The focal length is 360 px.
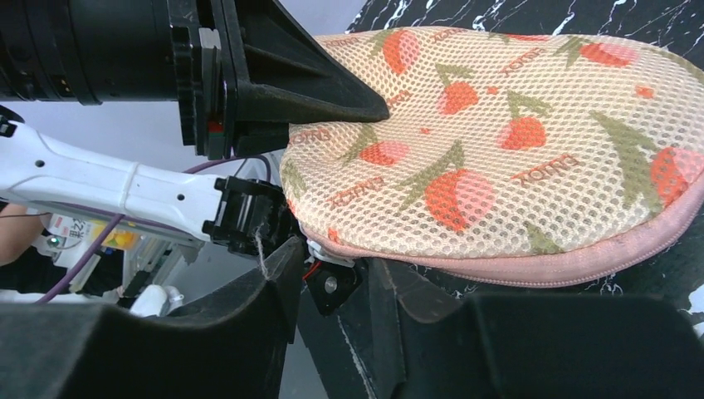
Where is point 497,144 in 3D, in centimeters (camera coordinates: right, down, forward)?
(6.0, -2.4, 14.9)

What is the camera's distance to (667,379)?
30 mm

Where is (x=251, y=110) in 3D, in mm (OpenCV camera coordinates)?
(-43, -39, 153)

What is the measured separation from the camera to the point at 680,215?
0.117m

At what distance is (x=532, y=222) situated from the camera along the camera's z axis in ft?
0.397

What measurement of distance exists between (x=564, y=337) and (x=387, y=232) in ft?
0.323

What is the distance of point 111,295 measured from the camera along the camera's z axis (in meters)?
1.167

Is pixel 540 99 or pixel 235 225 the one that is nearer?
pixel 540 99

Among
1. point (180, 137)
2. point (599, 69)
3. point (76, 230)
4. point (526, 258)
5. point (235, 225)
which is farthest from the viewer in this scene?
point (76, 230)

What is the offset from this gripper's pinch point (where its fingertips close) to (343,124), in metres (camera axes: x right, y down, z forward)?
(0.003, -0.056, 0.027)

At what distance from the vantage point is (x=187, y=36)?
0.429 feet

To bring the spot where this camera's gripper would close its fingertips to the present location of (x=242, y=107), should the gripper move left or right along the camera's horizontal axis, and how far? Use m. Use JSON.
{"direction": "left", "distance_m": 0.038}

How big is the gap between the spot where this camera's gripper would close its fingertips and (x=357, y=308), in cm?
27.1

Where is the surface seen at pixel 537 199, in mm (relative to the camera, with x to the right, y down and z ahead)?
(65, -1, 125)

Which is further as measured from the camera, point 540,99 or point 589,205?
point 540,99

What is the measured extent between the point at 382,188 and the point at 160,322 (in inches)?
4.30

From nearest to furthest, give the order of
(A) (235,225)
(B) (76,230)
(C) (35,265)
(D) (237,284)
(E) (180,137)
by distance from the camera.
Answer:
(D) (237,284)
(A) (235,225)
(E) (180,137)
(B) (76,230)
(C) (35,265)

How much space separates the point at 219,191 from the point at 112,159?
106 mm

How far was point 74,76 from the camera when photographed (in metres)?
0.141

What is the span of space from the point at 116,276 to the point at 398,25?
1.175m

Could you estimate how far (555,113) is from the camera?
0.147 meters

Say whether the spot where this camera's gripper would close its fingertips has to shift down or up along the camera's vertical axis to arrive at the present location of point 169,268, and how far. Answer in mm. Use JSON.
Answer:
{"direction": "down", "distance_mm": 127}

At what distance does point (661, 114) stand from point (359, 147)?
0.116 metres

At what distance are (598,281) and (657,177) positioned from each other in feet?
0.550

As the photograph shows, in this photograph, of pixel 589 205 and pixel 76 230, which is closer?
pixel 589 205

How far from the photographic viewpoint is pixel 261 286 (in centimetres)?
9.0

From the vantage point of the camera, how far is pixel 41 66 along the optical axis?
0.136m
